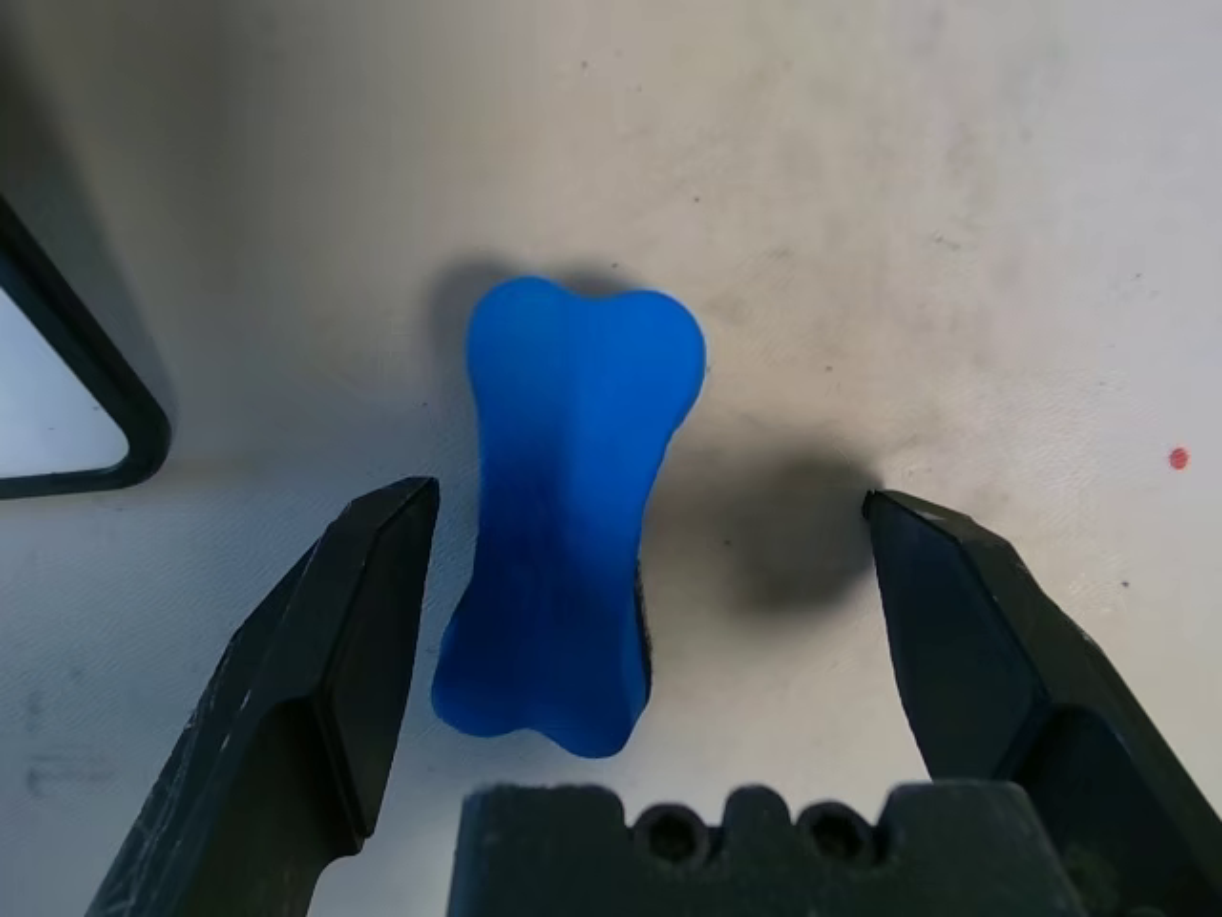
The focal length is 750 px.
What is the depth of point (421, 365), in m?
0.141
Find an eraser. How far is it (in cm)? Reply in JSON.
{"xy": [568, 512], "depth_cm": 12.8}
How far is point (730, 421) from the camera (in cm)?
14.4
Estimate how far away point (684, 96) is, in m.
0.133
